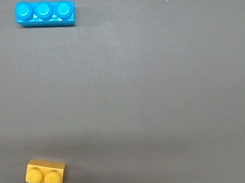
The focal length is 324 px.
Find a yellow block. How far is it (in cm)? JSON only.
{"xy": [45, 174], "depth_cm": 54.9}
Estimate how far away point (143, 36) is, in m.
0.557
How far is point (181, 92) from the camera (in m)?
0.567
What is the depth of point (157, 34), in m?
0.557
